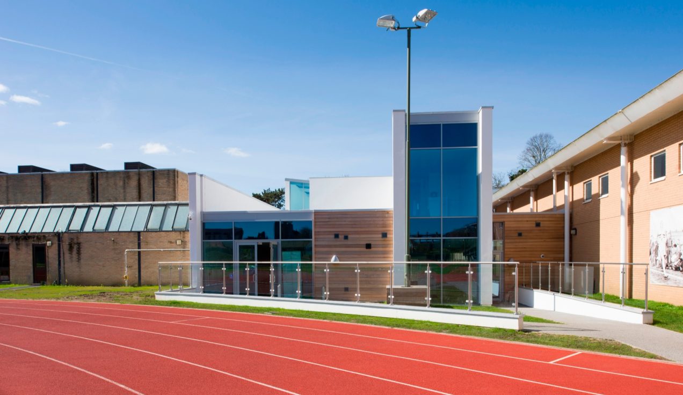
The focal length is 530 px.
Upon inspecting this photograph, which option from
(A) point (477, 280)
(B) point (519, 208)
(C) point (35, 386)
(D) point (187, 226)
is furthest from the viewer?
(B) point (519, 208)

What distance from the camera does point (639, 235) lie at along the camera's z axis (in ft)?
60.4

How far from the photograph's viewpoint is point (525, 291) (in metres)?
23.0

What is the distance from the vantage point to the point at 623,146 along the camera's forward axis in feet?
63.7

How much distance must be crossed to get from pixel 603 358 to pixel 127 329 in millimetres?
11180

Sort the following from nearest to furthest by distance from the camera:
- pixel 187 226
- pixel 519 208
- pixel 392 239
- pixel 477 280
pixel 477 280 → pixel 392 239 → pixel 187 226 → pixel 519 208

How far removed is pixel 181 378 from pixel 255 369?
1.26 metres

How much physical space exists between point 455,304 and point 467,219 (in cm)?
786

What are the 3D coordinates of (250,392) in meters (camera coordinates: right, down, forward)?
(-1.33, 2.84, 7.74)

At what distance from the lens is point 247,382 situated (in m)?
8.26

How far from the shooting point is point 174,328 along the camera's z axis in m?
14.0

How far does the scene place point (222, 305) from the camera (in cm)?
1952

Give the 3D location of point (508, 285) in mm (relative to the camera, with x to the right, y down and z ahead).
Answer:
(4487, 2377, 14305)

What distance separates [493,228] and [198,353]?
1751 cm

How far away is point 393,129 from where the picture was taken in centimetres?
2312

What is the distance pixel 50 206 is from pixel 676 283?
3319 centimetres

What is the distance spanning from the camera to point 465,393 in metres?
7.61

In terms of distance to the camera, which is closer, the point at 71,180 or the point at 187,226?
the point at 187,226

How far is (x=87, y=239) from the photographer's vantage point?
1176 inches

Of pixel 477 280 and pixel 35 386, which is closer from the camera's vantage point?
pixel 35 386

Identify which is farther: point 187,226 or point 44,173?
point 44,173

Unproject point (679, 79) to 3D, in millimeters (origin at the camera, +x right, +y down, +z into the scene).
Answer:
(9166, -3211, 14414)

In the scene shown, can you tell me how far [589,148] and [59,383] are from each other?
20327 millimetres
